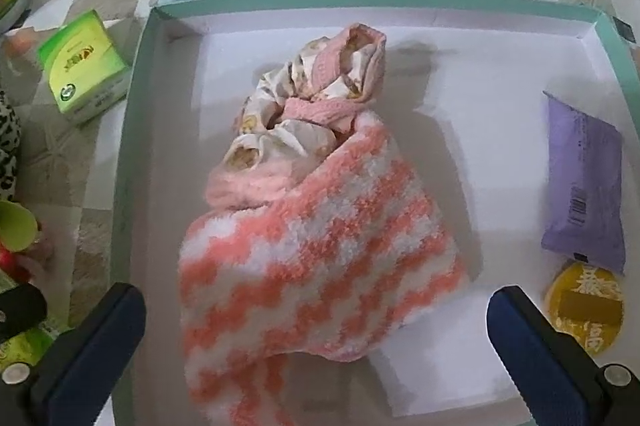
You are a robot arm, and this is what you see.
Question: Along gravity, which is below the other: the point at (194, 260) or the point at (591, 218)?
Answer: the point at (591, 218)

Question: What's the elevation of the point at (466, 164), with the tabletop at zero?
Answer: approx. 0.00 m

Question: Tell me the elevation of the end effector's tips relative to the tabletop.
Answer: approx. 0.06 m

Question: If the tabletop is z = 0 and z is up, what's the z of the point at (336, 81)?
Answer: approx. 0.05 m

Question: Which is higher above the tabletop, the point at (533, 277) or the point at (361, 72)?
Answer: the point at (361, 72)

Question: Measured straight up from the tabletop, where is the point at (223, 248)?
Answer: approx. 0.06 m

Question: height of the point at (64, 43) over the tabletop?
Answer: approx. 0.02 m

